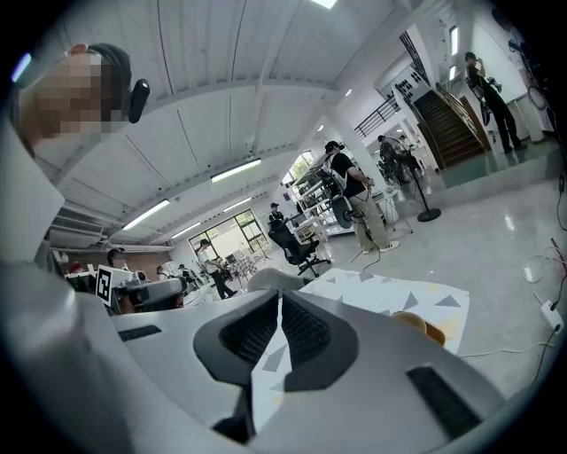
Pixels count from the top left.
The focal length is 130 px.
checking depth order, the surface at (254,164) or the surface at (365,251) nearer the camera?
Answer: surface at (365,251)
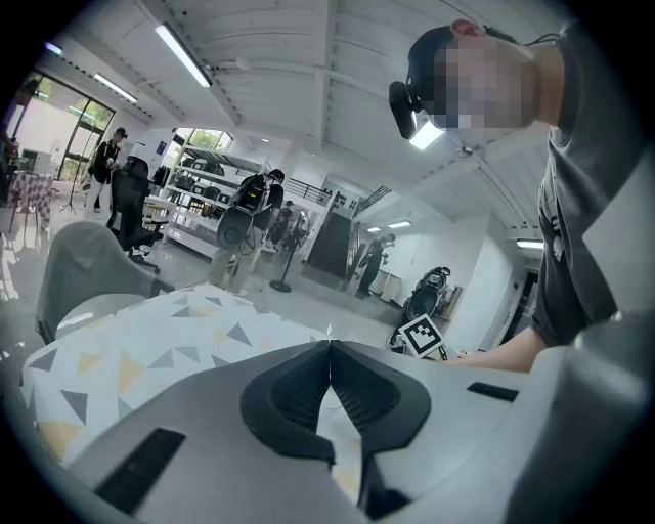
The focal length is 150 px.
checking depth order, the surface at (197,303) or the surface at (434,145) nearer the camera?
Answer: surface at (197,303)
